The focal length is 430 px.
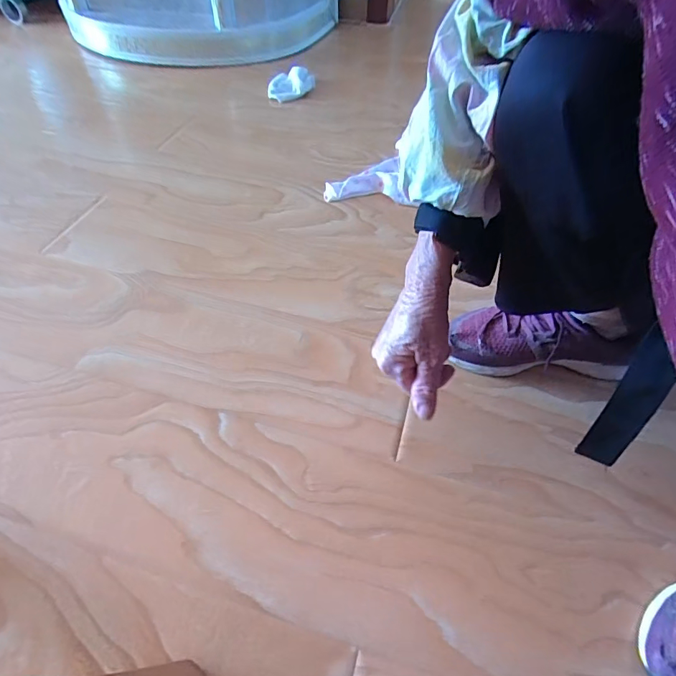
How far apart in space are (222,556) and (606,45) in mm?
465

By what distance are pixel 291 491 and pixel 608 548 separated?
30.9 cm

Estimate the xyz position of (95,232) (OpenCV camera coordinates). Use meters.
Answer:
(-0.402, -0.174, 0.713)

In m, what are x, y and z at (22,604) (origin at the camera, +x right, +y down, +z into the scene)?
(-0.276, 0.233, 0.376)

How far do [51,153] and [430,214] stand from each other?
875mm

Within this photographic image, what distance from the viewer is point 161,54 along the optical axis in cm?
119.8

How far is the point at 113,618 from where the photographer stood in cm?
37.0

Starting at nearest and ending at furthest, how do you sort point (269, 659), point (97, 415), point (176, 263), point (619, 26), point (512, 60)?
point (619, 26) → point (512, 60) → point (269, 659) → point (97, 415) → point (176, 263)

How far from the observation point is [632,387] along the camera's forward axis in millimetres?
342

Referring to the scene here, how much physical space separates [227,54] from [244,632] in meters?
1.33

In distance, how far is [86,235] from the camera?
0.71 meters

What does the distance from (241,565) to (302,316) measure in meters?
0.32

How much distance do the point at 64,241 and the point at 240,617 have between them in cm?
62.6

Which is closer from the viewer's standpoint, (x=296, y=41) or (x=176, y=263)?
(x=176, y=263)

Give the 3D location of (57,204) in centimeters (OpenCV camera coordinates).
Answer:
(-50.3, -24.0, 77.3)

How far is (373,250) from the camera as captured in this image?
69.5 cm

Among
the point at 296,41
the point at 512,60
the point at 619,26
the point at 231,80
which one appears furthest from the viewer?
the point at 296,41

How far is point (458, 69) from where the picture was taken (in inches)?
11.54

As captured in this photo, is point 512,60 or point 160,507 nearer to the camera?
point 512,60

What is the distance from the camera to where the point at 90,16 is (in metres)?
1.29

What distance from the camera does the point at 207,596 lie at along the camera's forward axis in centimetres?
37.9

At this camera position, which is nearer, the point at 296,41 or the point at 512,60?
the point at 512,60

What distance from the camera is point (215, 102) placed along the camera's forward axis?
1.08m
